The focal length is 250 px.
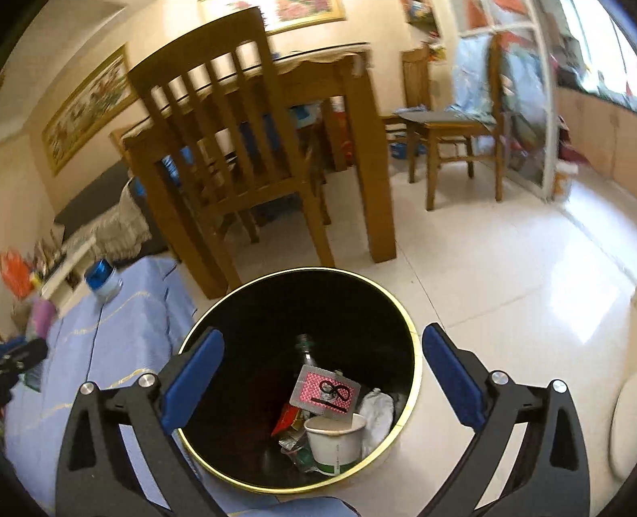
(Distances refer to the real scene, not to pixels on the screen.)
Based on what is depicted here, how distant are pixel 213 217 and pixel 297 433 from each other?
0.68m

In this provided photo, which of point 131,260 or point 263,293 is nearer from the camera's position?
point 263,293

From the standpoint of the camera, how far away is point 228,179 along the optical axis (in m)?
0.66

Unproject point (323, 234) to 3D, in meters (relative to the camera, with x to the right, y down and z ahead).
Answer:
(0.015, -0.079, 0.808)

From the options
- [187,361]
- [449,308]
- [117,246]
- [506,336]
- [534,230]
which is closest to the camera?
[187,361]

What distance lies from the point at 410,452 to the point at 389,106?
218.0 cm

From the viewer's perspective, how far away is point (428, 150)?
96.1 centimetres

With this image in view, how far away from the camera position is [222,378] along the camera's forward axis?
272 millimetres

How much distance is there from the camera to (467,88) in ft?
3.01

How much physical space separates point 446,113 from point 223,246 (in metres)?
1.25

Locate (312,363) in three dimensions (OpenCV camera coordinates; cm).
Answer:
(-0.9, 14.5, 32.1)

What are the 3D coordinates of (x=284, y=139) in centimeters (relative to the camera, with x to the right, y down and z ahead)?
(-9.3, -32.4, 61.9)

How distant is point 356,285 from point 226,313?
16.1 centimetres

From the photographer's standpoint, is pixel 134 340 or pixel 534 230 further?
pixel 534 230

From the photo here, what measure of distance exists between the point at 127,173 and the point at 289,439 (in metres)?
2.49

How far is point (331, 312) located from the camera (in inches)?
12.10

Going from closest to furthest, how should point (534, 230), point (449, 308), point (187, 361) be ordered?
point (187, 361) → point (449, 308) → point (534, 230)

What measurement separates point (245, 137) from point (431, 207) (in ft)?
3.03

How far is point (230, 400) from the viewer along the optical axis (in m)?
0.27

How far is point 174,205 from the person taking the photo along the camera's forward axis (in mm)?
752

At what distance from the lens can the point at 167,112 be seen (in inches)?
20.86

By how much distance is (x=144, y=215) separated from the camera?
4.490 ft

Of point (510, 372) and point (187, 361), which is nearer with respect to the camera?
point (187, 361)
